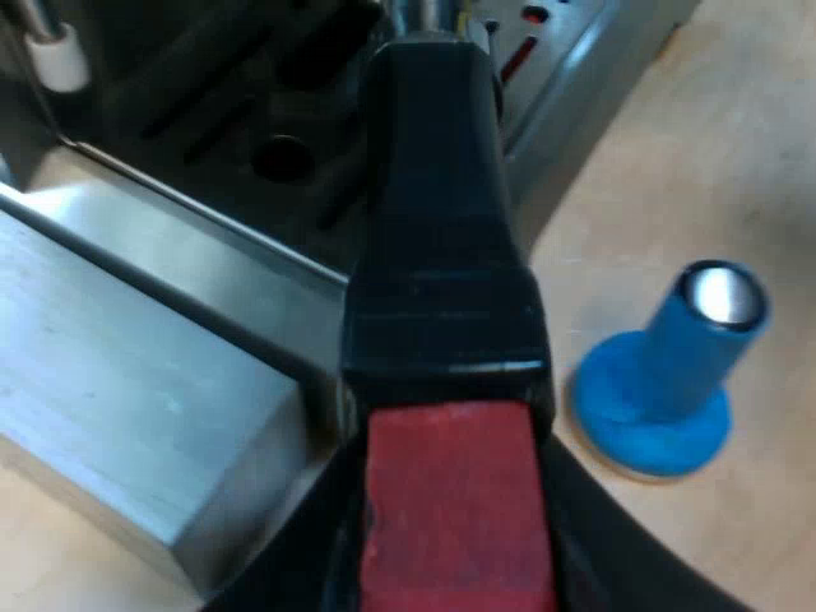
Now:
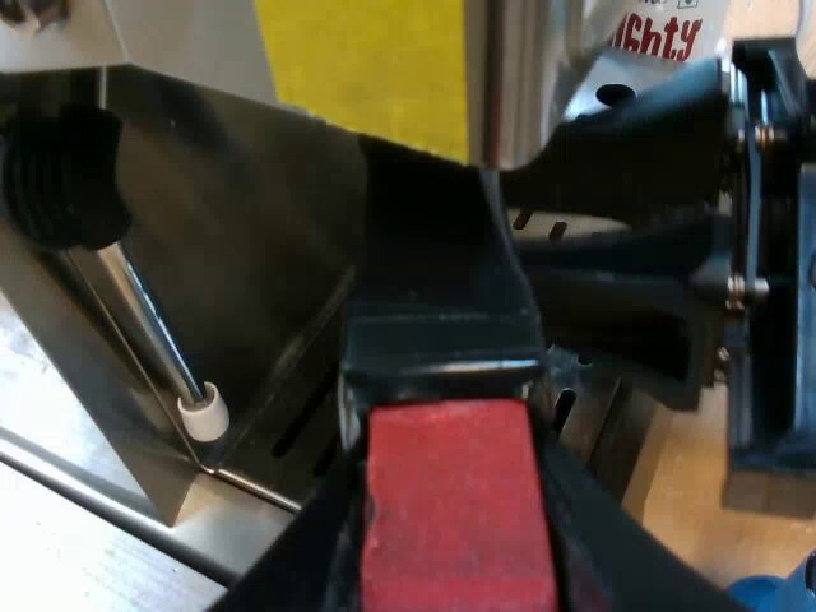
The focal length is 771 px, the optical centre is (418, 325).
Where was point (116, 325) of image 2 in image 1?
out of view
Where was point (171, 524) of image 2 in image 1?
[23, 189]
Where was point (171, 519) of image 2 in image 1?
[23, 184]
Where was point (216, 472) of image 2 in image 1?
[78, 145]
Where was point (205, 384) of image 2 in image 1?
[62, 24]
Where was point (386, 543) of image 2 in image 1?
moved
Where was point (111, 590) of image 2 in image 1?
out of view
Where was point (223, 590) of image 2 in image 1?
on the gripper
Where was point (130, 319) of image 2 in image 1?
out of view
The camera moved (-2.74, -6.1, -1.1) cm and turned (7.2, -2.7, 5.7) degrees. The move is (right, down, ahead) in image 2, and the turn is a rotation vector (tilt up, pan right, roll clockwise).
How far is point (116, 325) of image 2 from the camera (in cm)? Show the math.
Match in image 1: out of view, so can't triangulate
Depth ≈ 19.7 cm
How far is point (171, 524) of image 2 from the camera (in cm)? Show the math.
Match in image 1: (23, 189)
Lens distortion: small
With the camera's turn undone = (23, 189) rotated by (-7.2, 2.7, -5.7) degrees = (65, 326)
Shift in y = 326 - 524 = -198 px
Pixels from centre = 326 - 325 = 1 px
Depth = (focal length × move down - pixels from centre × move ahead) / shift = (771 × (-6.1) - 1 × (-1.1)) / (-198) = (-4703.1 - (-1.1)) / (-198) = -4702 / (-198) = 23.7 cm
